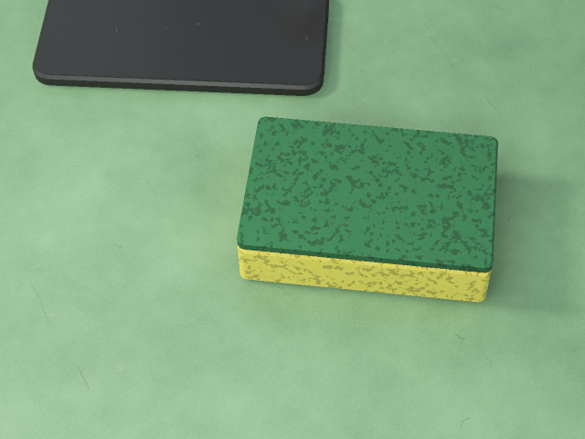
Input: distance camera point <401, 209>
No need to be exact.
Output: around 22 inches
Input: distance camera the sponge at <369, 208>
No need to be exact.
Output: around 22 inches
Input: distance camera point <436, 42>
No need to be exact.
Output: around 26 inches
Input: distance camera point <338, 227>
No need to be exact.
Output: around 22 inches
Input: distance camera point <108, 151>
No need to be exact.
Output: around 25 inches
